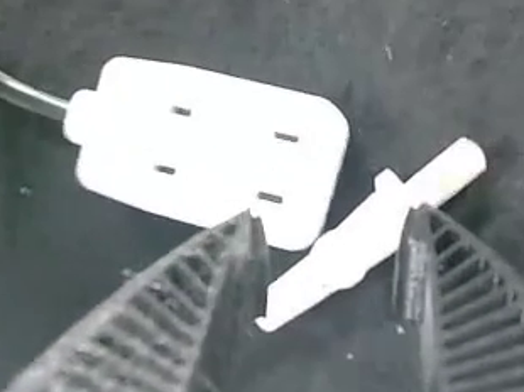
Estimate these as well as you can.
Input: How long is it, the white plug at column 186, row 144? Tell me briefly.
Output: Maybe 56mm.
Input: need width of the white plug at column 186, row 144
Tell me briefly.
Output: Somewhere near 30mm.
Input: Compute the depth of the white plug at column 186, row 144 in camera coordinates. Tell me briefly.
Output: The depth is 151mm.
